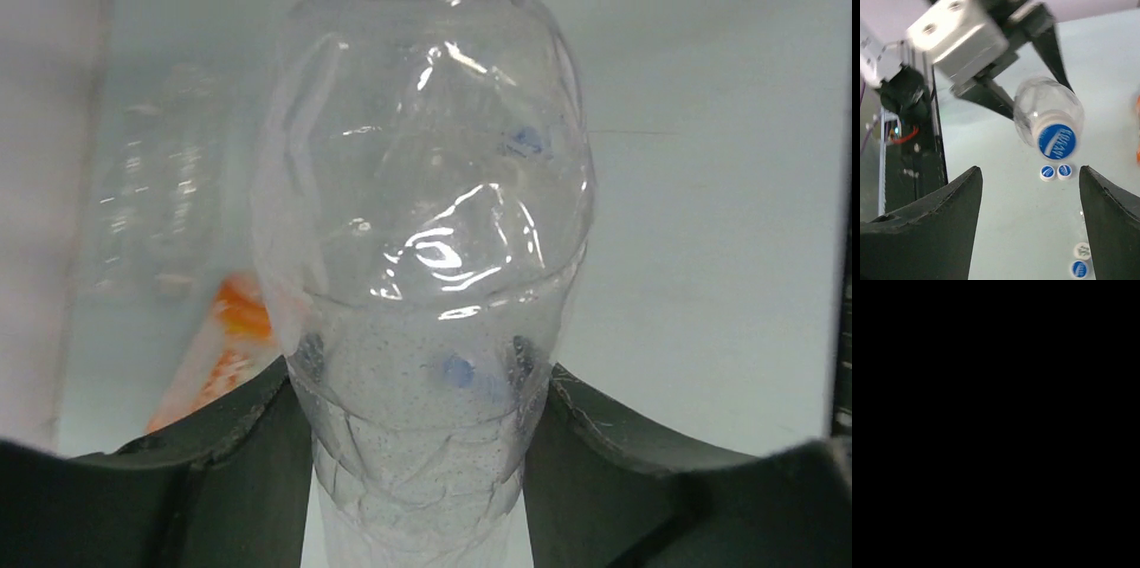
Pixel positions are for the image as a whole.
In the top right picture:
forward gap from fingertips along the gripper's pointing direction to the blue-topped cap near [1056, 140]: 19 millimetres
lateral correction for the plain white cap near [1081, 251]: right
the blue-topped cap near [1056, 140] L/R of the jaws: right
